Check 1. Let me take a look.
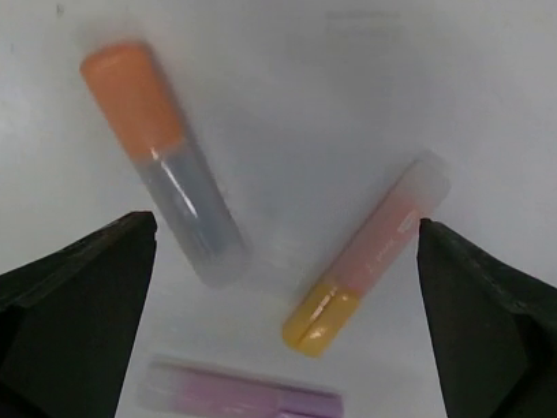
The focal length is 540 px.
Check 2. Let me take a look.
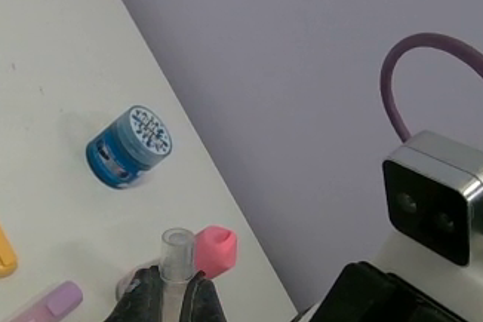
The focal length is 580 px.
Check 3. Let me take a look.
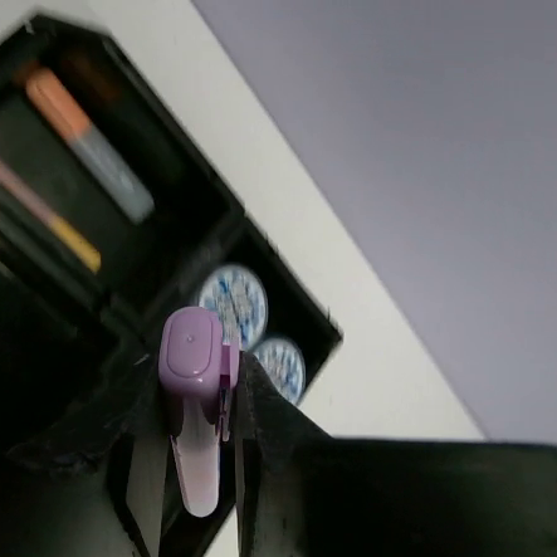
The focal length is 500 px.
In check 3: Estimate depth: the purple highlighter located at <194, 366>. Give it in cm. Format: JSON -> {"answer_cm": 11.7}
